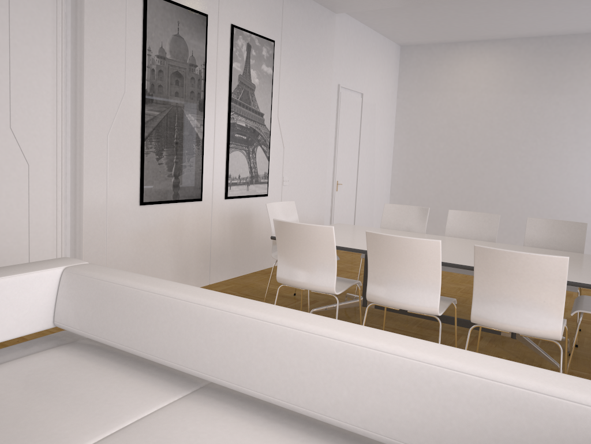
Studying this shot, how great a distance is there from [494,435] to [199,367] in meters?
0.94

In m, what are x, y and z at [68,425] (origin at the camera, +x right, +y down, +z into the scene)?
(-0.69, 0.65, 1.55)

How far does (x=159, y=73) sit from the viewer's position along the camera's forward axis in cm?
442

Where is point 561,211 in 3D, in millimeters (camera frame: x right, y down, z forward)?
(4343, 1, 8361)

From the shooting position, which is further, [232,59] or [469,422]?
[232,59]

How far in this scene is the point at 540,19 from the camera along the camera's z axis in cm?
742

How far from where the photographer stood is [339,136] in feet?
25.5

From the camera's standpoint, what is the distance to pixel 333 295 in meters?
3.50

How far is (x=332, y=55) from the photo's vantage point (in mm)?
7037

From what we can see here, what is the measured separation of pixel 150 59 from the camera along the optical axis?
4320mm

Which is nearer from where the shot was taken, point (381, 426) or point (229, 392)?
point (381, 426)

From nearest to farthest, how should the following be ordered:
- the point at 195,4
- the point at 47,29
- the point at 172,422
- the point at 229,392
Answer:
the point at 172,422, the point at 229,392, the point at 47,29, the point at 195,4

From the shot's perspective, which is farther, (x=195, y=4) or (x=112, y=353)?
(x=195, y=4)

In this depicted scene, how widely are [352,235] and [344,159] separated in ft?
12.4

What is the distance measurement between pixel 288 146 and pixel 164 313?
464cm

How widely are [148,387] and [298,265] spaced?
1.83m

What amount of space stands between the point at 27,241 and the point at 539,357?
3.84 m

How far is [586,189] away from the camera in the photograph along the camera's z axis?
8.15 m

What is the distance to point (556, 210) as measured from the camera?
8.40m

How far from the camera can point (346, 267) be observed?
6.44m

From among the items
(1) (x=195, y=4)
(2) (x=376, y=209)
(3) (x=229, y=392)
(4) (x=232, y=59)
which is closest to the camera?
(3) (x=229, y=392)

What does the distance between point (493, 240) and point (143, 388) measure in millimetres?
3735

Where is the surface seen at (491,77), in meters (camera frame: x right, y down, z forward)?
(3.36, -2.30, 8.78)
